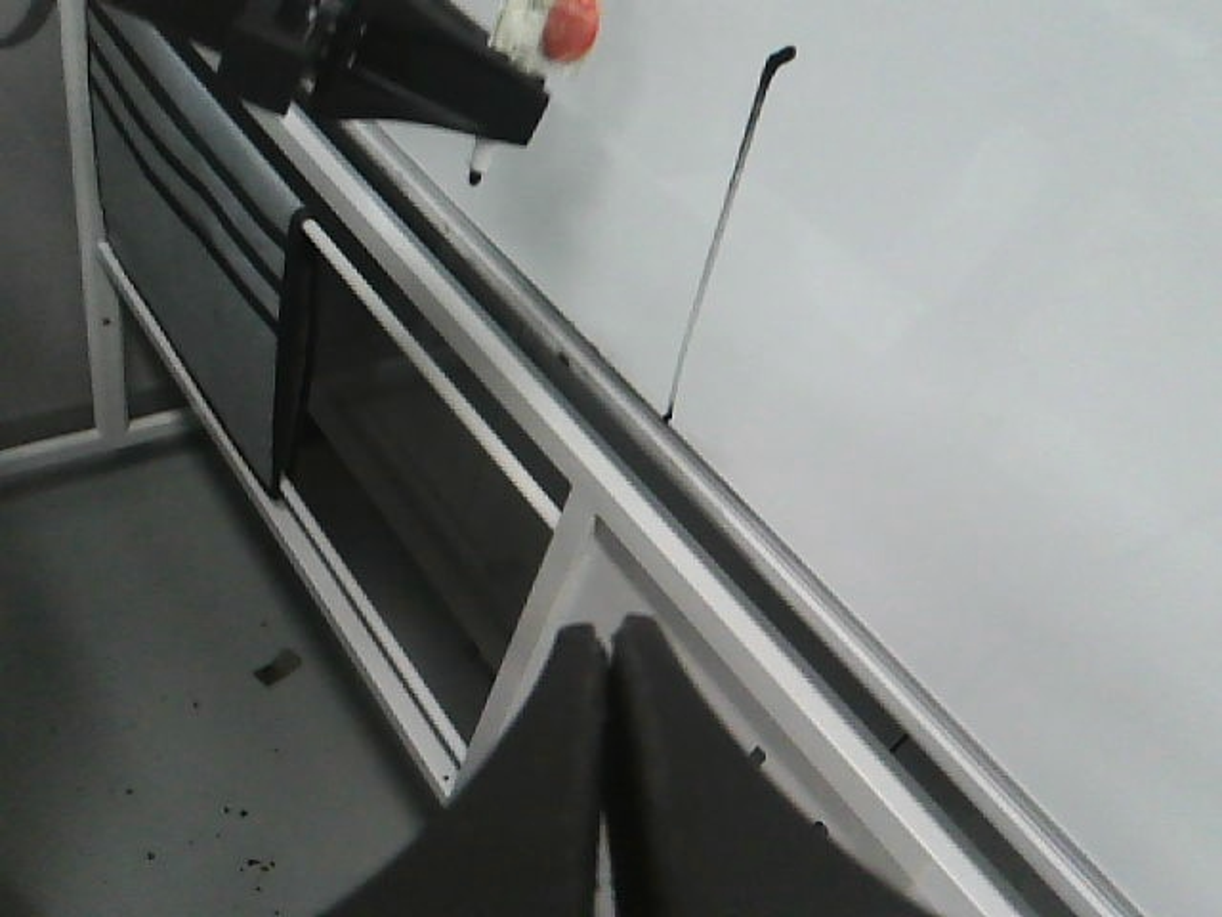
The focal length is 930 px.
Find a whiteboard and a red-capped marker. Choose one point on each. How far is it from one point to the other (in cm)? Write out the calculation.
Whiteboard: at (951, 377), depth ≈ 29.1 cm
Red-capped marker: at (569, 33), depth ≈ 30.7 cm
Offset in the image plane ≈ 16.4 cm
Depth offset = 30.7 − 29.1 = 1.6 cm
Straight-line distance = √(offset in the image plane² + depth offset²) = √(16.4² + 1.6²) = 16.5 cm
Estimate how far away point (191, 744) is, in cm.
108.2
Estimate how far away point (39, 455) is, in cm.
122.6
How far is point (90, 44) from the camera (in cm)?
84.2
